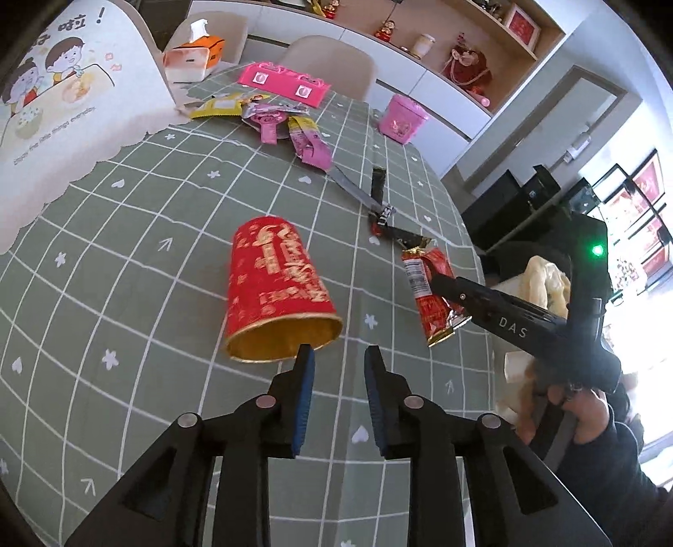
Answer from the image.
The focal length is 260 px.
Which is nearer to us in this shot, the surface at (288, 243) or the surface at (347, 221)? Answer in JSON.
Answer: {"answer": "surface at (288, 243)"}
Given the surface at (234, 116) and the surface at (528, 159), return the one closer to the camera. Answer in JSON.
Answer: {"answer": "surface at (234, 116)"}
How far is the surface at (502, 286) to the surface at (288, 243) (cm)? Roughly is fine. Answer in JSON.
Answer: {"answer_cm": 37}
